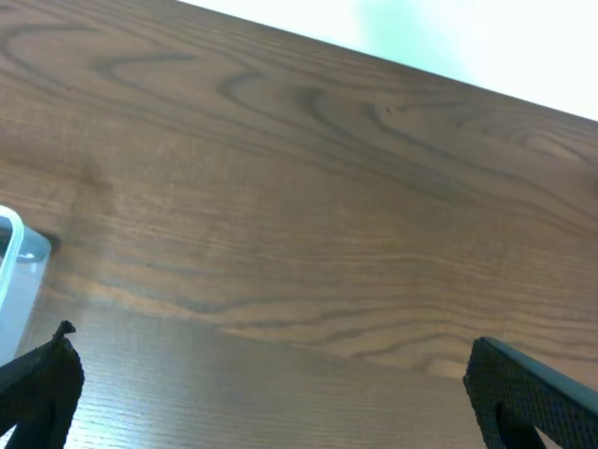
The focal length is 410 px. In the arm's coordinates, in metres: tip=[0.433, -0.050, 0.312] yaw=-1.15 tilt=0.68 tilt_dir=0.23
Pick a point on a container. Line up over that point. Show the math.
Container: pixel (13, 270)
Spot straight below the gripper: (222, 332)
Offset right in the picture ≈ -0.163 m
Offset up in the picture ≈ 0.047 m
Picture right, in the arm's axes = (cos(yaw), sin(yaw)) = (cos(-1.15), sin(-1.15)) = (0.408, -0.913)
Picture up, in the arm's axes = (-sin(yaw), cos(yaw)) = (0.913, 0.408)
Move = offset right * picture right + offset up * picture up = -0.163 * (0.408, -0.913) + 0.047 * (0.913, 0.408) = (-0.024, 0.168) m
Target = tip + move = (0.433, -0.050) + (-0.024, 0.168) = (0.409, 0.118) m
Length of the move = sqrt((-0.024)^2 + 0.168^2) = 0.170 m
Lined up before moving (within 0.02 m)? 0.170 >= 0.02, so no
